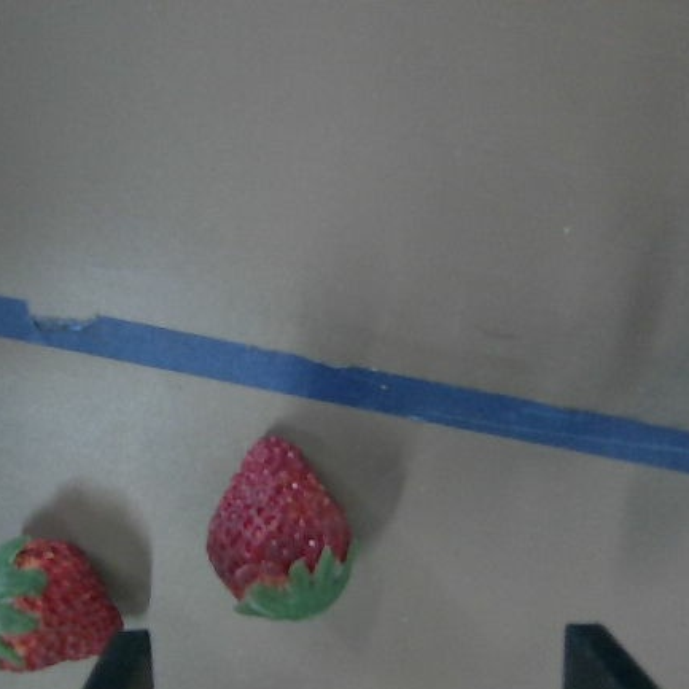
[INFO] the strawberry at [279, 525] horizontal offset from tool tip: 1.6 centimetres to the left
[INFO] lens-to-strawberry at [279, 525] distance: 15.2 centimetres
